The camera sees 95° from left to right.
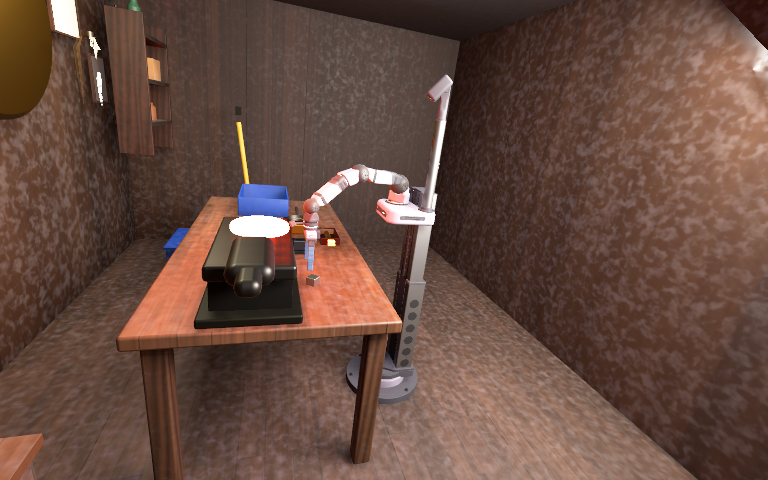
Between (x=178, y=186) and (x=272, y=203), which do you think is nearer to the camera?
(x=272, y=203)

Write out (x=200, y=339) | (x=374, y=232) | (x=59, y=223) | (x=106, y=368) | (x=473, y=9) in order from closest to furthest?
(x=200, y=339), (x=106, y=368), (x=59, y=223), (x=473, y=9), (x=374, y=232)

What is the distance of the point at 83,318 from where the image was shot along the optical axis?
260.7 centimetres

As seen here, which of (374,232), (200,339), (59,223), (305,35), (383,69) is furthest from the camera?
(374,232)

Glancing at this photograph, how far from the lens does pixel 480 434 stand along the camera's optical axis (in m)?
2.038

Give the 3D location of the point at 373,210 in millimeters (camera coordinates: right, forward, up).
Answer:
(-144, 4864, 405)

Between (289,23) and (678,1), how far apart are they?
11.208 feet

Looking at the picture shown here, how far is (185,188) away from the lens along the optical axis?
410.1 cm

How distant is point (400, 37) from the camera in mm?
4224

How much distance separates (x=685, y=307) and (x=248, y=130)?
4.212 metres

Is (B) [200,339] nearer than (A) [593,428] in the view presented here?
Yes

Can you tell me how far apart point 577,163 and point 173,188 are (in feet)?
13.543

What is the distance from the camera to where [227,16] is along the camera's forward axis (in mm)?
3675

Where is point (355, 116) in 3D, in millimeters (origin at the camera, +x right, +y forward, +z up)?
(-352, 4379, 1527)

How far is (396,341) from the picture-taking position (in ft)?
7.404

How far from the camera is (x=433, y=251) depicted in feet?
16.333

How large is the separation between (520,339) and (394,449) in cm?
165.2

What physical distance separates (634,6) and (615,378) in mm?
2460

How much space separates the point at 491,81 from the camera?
3792mm

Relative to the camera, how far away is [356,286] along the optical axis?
5.708ft

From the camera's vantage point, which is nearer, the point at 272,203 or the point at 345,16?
the point at 272,203

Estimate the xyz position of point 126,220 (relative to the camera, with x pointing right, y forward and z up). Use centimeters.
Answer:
(-278.1, 382.4, 21.1)

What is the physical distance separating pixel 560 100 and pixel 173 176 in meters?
4.018
